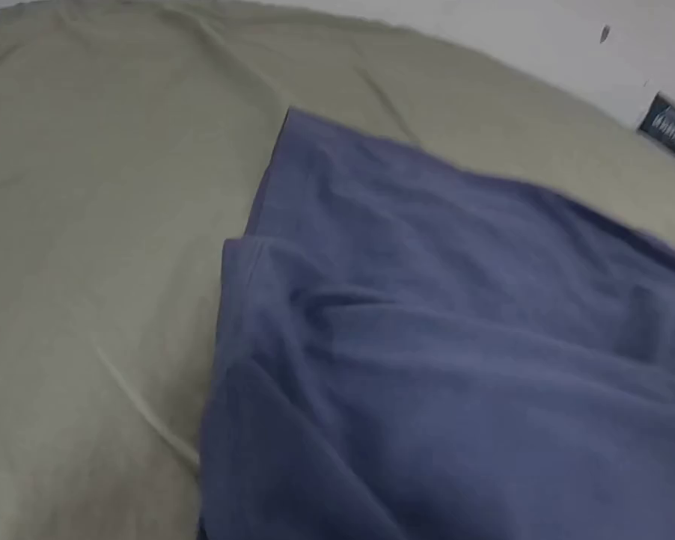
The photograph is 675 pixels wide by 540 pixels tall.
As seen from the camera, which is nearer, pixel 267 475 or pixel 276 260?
pixel 267 475

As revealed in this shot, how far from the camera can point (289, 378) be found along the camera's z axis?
15.1 cm

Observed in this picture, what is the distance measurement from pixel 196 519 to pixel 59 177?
0.213m

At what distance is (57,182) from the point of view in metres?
0.216

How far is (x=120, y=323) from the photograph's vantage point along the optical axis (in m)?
0.157

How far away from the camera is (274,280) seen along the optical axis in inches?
7.24

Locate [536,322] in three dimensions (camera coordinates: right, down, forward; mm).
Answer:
(105, 23, 209)

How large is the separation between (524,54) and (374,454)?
1070 millimetres

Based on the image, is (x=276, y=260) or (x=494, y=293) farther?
(x=494, y=293)

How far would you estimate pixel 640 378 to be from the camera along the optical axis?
0.650ft

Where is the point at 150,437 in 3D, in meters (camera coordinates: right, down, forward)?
(-0.064, 0.055, 0.127)

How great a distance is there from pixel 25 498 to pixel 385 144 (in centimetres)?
28.6

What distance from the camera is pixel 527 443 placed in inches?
6.17

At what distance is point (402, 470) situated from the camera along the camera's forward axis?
0.137 metres

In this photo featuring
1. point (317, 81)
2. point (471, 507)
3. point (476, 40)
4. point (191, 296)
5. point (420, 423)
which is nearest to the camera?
point (471, 507)

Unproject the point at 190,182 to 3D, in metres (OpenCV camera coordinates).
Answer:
(-0.081, -0.053, 0.232)

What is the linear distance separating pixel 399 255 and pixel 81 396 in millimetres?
162

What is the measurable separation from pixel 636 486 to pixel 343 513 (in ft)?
0.493

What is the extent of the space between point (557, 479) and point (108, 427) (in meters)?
0.179

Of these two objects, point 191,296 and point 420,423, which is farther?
point 191,296

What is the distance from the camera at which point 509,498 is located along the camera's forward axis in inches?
5.37

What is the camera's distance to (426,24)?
2.892 feet

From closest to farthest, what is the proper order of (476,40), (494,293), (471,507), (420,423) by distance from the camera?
(471,507), (420,423), (494,293), (476,40)
